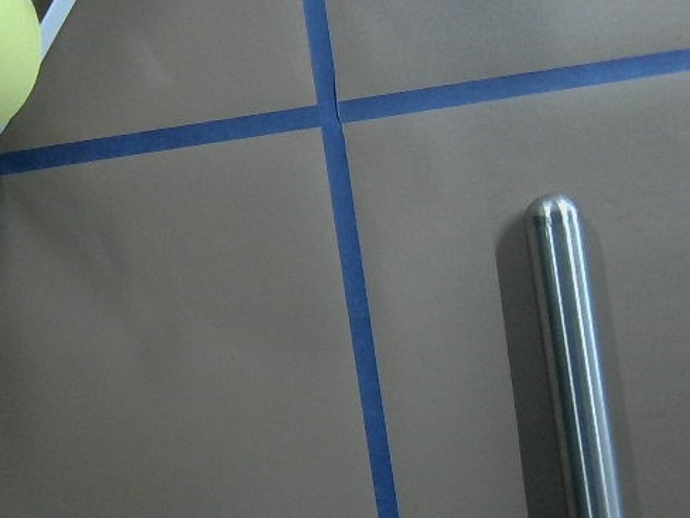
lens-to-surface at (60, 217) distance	302 mm
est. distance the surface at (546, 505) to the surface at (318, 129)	206 mm
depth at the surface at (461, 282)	305 mm
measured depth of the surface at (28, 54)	217 mm
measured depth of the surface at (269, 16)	295 mm
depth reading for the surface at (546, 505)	313 mm
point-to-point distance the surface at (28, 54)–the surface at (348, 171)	139 mm
